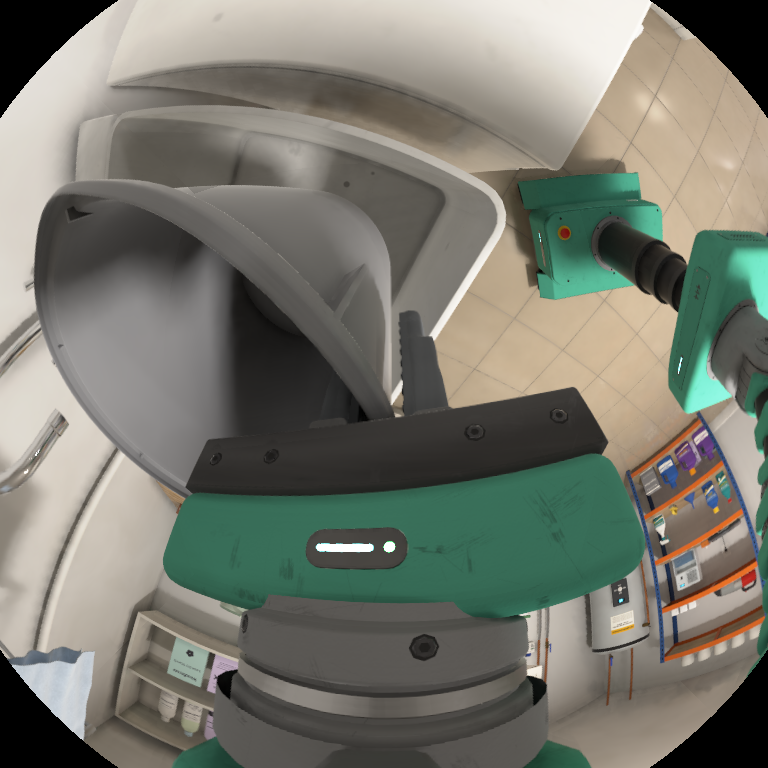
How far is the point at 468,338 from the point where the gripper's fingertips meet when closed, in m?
1.176

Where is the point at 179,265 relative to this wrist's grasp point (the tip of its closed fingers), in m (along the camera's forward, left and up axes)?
(0.064, 0.209, 0.091)

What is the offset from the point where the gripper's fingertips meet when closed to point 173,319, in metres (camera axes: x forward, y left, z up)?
(0.089, 0.230, 0.041)

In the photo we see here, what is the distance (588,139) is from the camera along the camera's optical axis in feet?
1.814

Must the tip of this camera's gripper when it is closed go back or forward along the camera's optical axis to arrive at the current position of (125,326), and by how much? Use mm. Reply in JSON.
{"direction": "forward", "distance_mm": 27}

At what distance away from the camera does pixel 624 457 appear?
5.542 ft

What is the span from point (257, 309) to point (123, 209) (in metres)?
0.291

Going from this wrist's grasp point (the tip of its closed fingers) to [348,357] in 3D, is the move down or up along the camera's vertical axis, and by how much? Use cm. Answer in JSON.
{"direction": "down", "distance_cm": 2.1}

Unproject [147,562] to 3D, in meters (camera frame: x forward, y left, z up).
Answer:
(0.726, 1.017, -0.767)

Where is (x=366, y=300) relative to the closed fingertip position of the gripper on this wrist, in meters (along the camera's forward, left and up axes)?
(-0.019, 0.011, 0.012)

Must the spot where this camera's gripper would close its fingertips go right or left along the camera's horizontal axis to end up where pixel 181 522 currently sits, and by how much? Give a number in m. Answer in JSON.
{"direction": "left", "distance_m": 0.055}

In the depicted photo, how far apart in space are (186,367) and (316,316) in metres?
0.281

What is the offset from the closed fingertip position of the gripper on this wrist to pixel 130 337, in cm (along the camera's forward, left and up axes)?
(3.7, 24.2, 1.5)

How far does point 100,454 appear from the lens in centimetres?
44.2

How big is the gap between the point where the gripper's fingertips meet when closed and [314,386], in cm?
20.1

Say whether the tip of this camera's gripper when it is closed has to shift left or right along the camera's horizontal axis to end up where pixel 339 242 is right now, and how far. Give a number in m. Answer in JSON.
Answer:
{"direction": "left", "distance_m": 0.026}

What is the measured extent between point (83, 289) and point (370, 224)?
0.261m

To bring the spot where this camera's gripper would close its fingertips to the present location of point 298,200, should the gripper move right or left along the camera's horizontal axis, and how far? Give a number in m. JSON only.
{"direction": "left", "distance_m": 0.053}

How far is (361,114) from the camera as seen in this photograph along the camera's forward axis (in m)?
0.316

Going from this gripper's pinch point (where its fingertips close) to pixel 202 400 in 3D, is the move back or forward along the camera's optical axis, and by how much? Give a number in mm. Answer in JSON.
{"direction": "forward", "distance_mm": 120}
